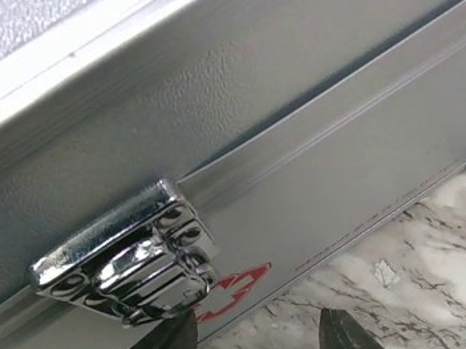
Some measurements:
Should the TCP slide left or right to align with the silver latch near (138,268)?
left
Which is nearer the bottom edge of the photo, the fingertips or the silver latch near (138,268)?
the fingertips
